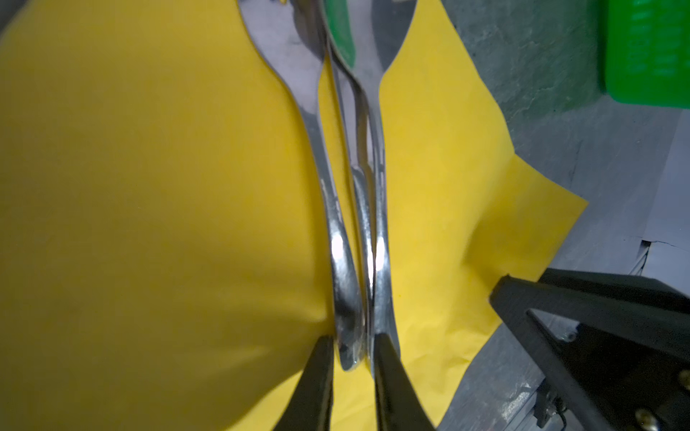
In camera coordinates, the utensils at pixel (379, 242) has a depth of 3.6 inches.
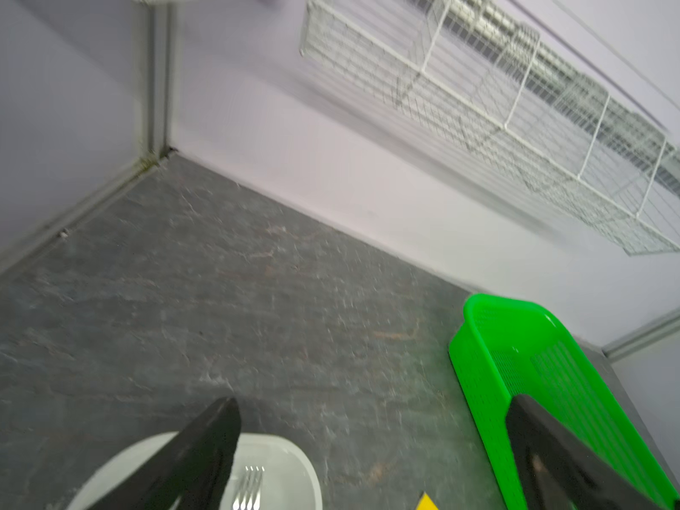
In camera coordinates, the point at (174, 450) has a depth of 3.0 inches.
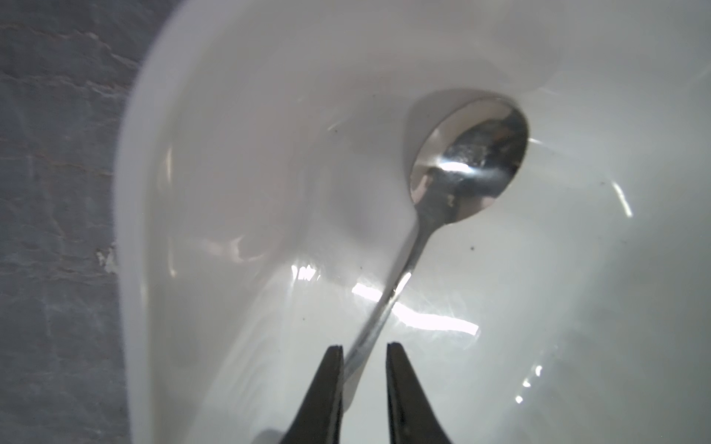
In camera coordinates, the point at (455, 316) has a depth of 4.7 inches.
